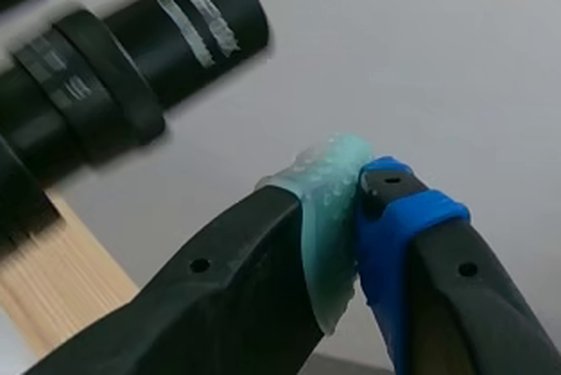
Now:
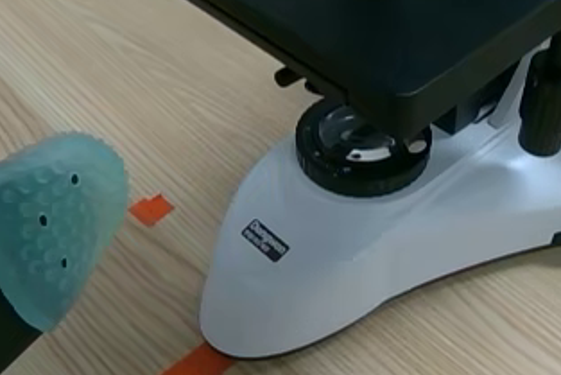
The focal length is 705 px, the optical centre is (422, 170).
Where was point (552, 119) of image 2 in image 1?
out of view
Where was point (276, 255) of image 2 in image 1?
out of view
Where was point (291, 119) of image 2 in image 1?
out of view
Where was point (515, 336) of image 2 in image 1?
out of view
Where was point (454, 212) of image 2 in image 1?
out of view
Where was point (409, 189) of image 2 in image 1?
out of view
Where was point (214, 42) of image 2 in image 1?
out of view
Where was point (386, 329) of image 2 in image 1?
out of view
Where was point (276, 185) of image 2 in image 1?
out of view
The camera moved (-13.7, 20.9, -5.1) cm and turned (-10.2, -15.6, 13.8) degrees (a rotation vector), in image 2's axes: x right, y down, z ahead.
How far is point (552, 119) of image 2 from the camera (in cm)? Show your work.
Same point in image 1: out of view, so can't triangulate
Depth ≈ 31.6 cm
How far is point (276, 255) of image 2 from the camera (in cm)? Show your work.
Same point in image 1: out of view, so can't triangulate
Depth ≈ 32.0 cm
